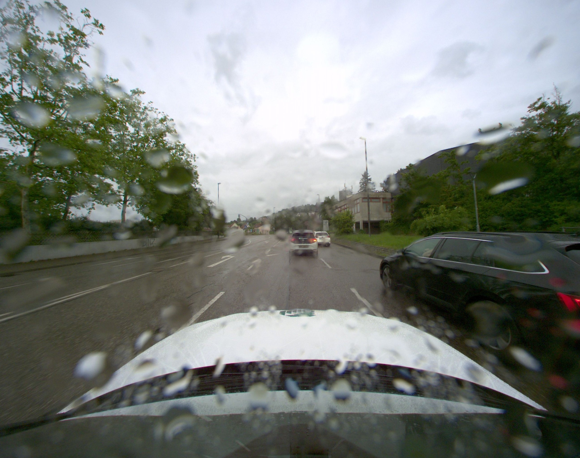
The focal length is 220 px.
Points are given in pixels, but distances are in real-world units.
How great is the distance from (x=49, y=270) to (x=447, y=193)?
26.7 meters

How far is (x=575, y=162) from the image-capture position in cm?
1310

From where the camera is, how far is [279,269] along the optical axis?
825 centimetres

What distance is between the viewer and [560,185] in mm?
14890

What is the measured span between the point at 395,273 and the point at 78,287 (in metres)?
8.57

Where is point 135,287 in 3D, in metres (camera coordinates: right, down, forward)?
(-4.32, 1.62, 5.93)

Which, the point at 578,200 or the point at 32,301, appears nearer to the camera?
the point at 32,301

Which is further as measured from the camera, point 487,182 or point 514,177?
point 487,182

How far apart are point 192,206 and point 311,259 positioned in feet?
67.6

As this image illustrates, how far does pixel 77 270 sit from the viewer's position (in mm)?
9789

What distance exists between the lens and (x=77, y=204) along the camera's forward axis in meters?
23.1

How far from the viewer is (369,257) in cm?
1159

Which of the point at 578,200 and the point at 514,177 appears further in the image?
the point at 514,177

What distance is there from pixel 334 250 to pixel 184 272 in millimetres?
10629

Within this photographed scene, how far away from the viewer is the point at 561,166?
13.6 meters

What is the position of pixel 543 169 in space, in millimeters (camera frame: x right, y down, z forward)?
(17310, -3976, 15049)

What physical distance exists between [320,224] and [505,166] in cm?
4290

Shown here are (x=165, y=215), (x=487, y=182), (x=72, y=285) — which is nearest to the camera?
(x=72, y=285)

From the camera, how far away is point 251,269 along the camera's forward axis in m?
8.37

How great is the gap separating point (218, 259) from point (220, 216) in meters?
29.2

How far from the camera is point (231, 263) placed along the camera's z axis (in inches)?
391

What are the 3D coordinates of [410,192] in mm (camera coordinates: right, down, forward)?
(14200, -4210, 26479)

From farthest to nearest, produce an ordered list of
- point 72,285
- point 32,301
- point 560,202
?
point 560,202
point 72,285
point 32,301
